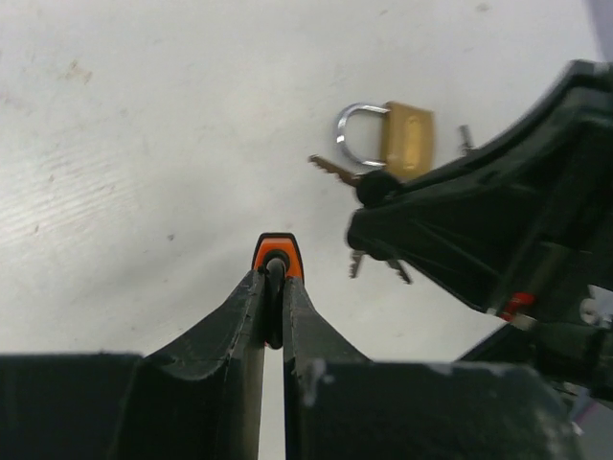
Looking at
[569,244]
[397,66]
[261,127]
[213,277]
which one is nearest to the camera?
[569,244]

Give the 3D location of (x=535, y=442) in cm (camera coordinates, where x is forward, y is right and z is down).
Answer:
(3.0, 1.6, 1.5)

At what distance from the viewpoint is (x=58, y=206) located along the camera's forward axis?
26.8cm

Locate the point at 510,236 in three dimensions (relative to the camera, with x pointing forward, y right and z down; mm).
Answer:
(177, 85, 3)

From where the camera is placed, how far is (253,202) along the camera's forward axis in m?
0.328

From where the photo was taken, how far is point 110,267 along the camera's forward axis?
0.280m

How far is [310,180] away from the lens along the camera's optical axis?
351 mm

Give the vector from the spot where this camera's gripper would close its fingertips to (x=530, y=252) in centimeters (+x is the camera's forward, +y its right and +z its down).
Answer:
(1.8, 10.0, -1.0)

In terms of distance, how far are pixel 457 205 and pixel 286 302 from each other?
10.4cm

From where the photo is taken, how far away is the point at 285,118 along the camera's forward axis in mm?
342

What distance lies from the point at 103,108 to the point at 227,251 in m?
0.133

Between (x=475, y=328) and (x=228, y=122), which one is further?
(x=475, y=328)

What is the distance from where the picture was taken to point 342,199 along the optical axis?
1.193 feet

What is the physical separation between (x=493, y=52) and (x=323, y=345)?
46.9 centimetres

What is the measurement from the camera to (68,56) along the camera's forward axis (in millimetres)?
273

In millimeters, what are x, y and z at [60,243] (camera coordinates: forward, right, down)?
(267, -163, 9)

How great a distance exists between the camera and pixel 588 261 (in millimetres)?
154

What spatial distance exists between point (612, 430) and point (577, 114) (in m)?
0.561

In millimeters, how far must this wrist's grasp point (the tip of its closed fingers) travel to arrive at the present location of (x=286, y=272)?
8

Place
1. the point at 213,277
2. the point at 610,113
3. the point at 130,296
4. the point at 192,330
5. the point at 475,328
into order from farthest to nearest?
the point at 475,328 → the point at 213,277 → the point at 130,296 → the point at 610,113 → the point at 192,330

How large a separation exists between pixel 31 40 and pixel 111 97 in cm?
5.8

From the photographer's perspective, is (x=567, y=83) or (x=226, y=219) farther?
(x=226, y=219)

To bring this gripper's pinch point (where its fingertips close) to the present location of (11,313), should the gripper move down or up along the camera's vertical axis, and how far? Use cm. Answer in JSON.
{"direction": "down", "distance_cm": 3.5}

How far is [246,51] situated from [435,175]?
202 millimetres

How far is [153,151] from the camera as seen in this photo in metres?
0.295

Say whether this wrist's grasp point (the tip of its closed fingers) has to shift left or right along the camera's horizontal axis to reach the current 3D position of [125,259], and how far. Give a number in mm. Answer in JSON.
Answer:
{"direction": "left", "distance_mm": 116}

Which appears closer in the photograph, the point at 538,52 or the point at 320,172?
the point at 320,172
